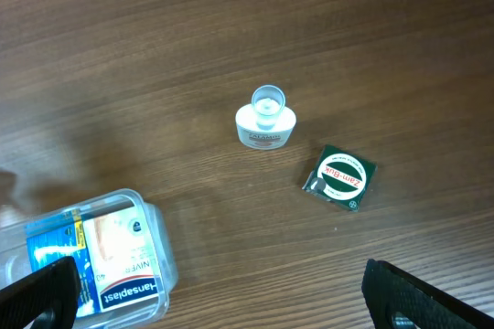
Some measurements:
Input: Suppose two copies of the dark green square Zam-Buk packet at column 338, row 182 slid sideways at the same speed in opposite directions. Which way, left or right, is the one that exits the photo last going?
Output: left
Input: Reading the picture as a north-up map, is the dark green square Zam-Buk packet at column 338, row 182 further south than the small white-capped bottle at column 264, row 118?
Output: yes
